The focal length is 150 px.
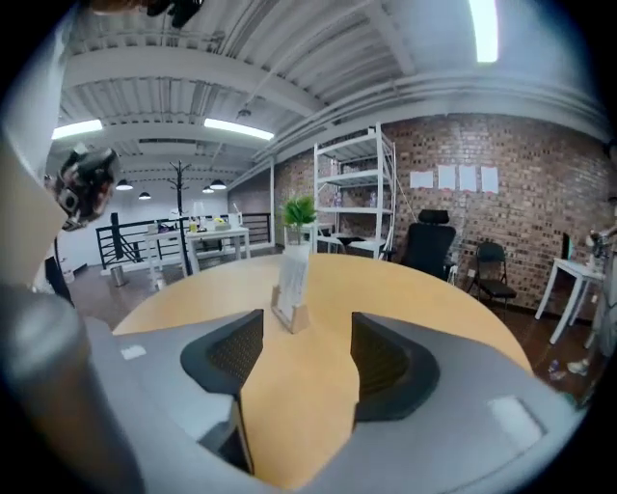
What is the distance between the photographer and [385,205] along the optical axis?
210.6cm

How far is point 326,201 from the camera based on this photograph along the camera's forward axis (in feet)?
9.586

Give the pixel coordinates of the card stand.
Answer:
(290, 290)

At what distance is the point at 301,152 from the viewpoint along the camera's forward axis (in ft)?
10.829

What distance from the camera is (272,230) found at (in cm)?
451.8

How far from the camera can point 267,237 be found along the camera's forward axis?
477.0 cm

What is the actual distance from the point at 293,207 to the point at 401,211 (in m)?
1.983

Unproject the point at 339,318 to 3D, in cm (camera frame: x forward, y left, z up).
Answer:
(32.3, -7.5, -18.1)

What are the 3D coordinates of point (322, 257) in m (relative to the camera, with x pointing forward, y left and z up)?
(0.810, -0.077, -0.074)

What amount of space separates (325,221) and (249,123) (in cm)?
297.9

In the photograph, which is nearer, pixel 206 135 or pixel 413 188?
pixel 413 188

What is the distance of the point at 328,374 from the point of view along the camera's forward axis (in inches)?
7.32

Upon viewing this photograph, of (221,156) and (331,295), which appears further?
(221,156)

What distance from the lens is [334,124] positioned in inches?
94.81

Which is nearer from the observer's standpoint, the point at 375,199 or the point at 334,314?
the point at 334,314

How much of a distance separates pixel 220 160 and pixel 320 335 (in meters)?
5.993

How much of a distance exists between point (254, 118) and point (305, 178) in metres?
1.853

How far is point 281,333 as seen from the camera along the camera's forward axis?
0.906 feet
